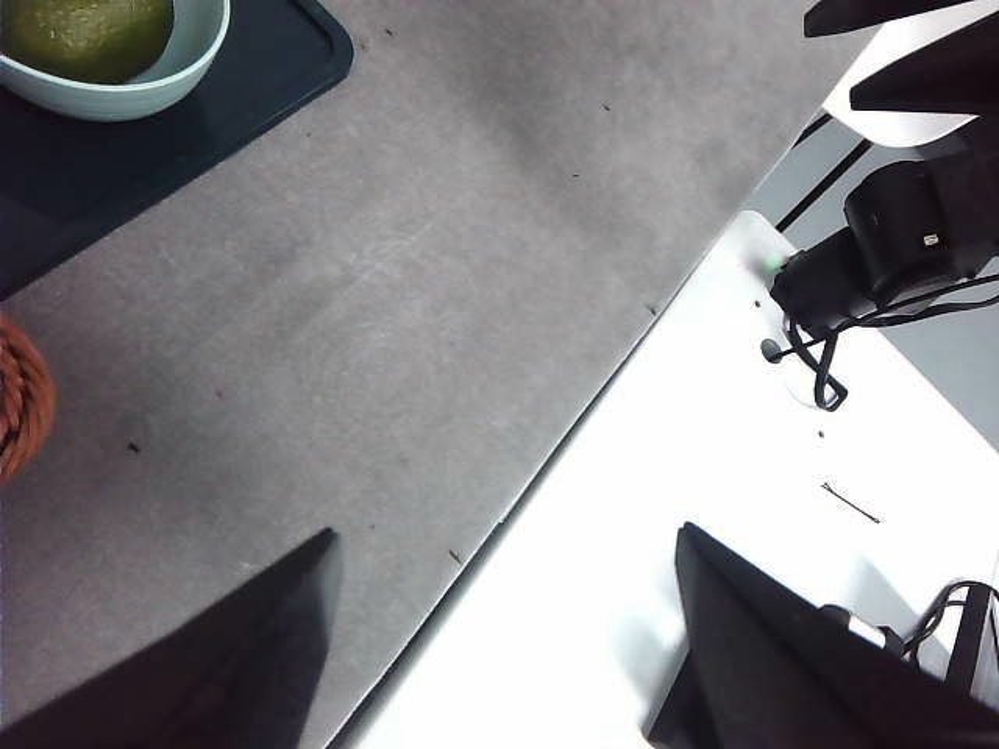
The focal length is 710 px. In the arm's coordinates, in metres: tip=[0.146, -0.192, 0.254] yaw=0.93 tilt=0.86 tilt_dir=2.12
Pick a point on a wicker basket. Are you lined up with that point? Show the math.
Wicker basket: at (25, 381)
Going straight down, the gripper lands at: (309, 643)
Error right in the picture: about -0.118 m
Error up in the picture: about 0.081 m
Picture right, in the arm's axes = (cos(yaw), sin(yaw)) = (cos(0.93), sin(0.93)) = (0.598, 0.802)
Picture up, in the arm's axes = (-sin(yaw), cos(yaw)) = (-0.802, 0.598)
Move = error right * picture right + error up * picture up = -0.118 * (0.598, 0.802) + 0.081 * (-0.802, 0.598) = (-0.136, -0.046) m
Target = tip + move = (0.146, -0.192) + (-0.136, -0.046) = (0.010, -0.238) m
Length of the move = sqrt((-0.136)^2 + (-0.046)^2) = 0.144 m
Lined up (within 0.02 m)? 0.144 >= 0.02, so no
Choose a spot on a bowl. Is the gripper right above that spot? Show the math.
Bowl: at (147, 97)
Going straight down, the gripper lands at: (309, 643)
Error right in the picture: about -0.107 m
Error up in the picture: about 0.232 m
Picture right, in the arm's axes = (cos(yaw), sin(yaw)) = (cos(0.93), sin(0.93)) = (0.598, 0.802)
Picture up, in the arm's axes = (-sin(yaw), cos(yaw)) = (-0.802, 0.598)
Move = error right * picture right + error up * picture up = -0.107 * (0.598, 0.802) + 0.232 * (-0.802, 0.598) = (-0.250, 0.053) m
Target = tip + move = (0.146, -0.192) + (-0.250, 0.053) = (-0.104, -0.139) m
Length of the move = sqrt((-0.250)^2 + 0.053^2) = 0.256 m
Lined up (within 0.02 m)? 0.256 >= 0.02, so no
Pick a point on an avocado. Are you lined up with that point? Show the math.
Avocado: at (81, 39)
Going straight down, the gripper lands at: (309, 643)
Error right in the picture: about -0.141 m
Error up in the picture: about 0.261 m
Picture right, in the arm's axes = (cos(yaw), sin(yaw)) = (cos(0.93), sin(0.93)) = (0.598, 0.802)
Picture up, in the arm's axes = (-sin(yaw), cos(yaw)) = (-0.802, 0.598)
Move = error right * picture right + error up * picture up = -0.141 * (0.598, 0.802) + 0.261 * (-0.802, 0.598) = (-0.294, 0.043) m
Target = tip + move = (0.146, -0.192) + (-0.294, 0.043) = (-0.148, -0.149) m
Length of the move = sqrt((-0.294)^2 + 0.043^2) = 0.297 m
Lined up (within 0.02 m)? 0.297 >= 0.02, so no
